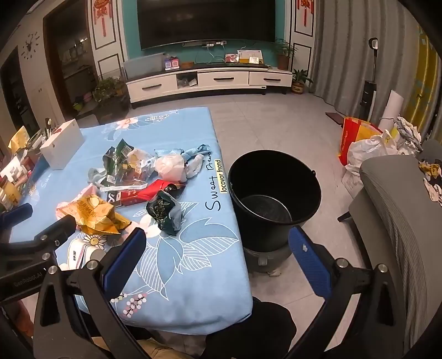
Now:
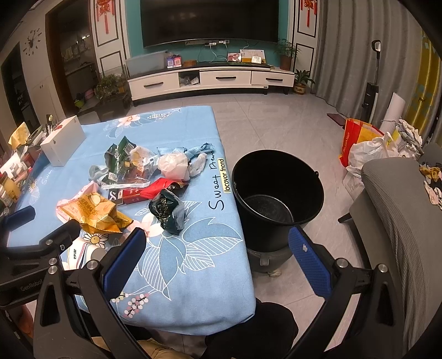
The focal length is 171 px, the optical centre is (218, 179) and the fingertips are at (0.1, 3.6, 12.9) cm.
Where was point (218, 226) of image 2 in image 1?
[214, 226]
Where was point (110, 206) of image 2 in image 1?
[108, 208]
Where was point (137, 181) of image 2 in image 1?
[135, 183]
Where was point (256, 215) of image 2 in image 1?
[253, 215]
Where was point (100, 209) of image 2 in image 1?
[99, 211]
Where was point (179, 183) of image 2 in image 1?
[176, 184]
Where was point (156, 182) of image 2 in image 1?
[153, 184]
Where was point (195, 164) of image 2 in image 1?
[192, 165]
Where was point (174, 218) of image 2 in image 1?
[171, 219]
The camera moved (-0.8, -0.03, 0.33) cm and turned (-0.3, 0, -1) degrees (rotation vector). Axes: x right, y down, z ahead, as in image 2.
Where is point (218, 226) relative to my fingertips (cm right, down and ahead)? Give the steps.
Match in image 1: (214, 226)
Lens distortion: small
Without the rotation = (214, 226) rotated by (0.3, 0, 1) degrees = (213, 225)
Disparity in x = 213 - 218 = -5 px, too small to triangulate
Depth by eye ~ 29.9 cm
Right of the camera ~ -0.1 cm
Down from the camera ~ 8.4 cm
Offset = (right, down, depth) - fingertips = (-0.1, 8.4, 29.9) - (0.1, 3.6, 12.9) = (-0.2, 4.8, 17.0) cm
Between the fingers? no
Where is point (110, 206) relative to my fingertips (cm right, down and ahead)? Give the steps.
Match in image 1: (108, 208)
Lens distortion: too large to triangulate
Depth by eye ~ 25.2 cm
Right of the camera ~ -19.0 cm
Down from the camera ~ 4.7 cm
Offset = (right, down, depth) - fingertips = (-19.0, 4.7, 25.2) - (0.1, 3.6, 12.9) = (-19.1, 1.1, 12.3) cm
Between the fingers? no
